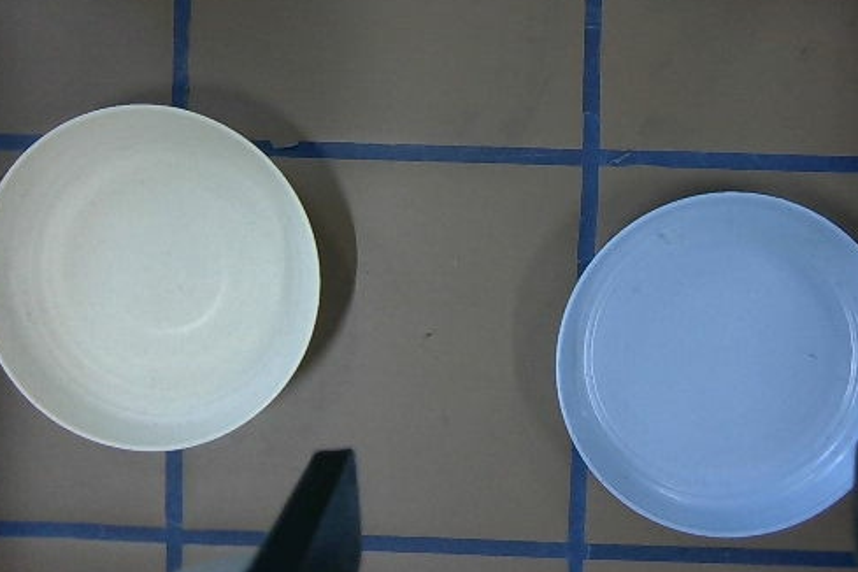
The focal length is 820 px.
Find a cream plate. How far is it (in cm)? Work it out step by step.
Position in the image: (146, 274)
Edges: (148, 106), (148, 451)
Size in the image = 451 − 106 = 345 px
True size ≈ 20.3 cm
Distance from the camera = focal length × true size / size in the image = 820 × 20.3 / 345 = 48.2 cm
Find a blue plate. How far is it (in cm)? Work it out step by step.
Position in the image: (732, 365)
Edges: (623, 505), (834, 224)
Size in the image = √((834 − 623)² + (505 − 224)²) = 351 px
True size ≈ 20.4 cm
Distance from the camera = focal length × true size / size in the image = 820 × 20.4 / 351 = 47.7 cm
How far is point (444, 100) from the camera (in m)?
0.49
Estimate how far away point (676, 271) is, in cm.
48.6
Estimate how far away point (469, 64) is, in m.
0.49
